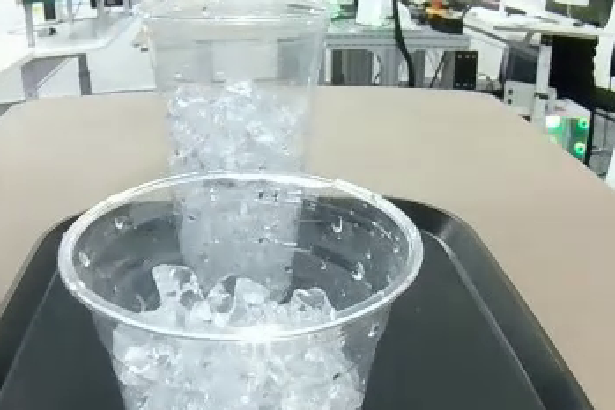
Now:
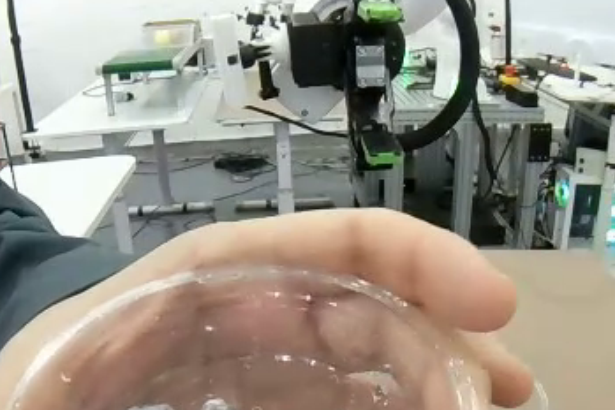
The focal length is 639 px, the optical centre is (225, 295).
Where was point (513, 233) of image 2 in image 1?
hidden
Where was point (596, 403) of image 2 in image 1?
[475, 179]
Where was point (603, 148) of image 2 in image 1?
[532, 80]
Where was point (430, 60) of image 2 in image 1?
out of view
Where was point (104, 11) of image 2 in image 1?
out of view
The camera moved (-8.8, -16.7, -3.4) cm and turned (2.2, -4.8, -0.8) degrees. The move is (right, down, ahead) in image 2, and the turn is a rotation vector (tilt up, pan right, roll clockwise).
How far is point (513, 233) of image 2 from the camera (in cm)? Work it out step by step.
In image 1: hidden, so can't triangulate
Depth by eye ≈ 235.9 cm
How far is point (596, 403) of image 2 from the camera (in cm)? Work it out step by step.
In image 1: (475, 179)
Lens distortion: too large to triangulate
Depth by eye ≈ 49.4 cm
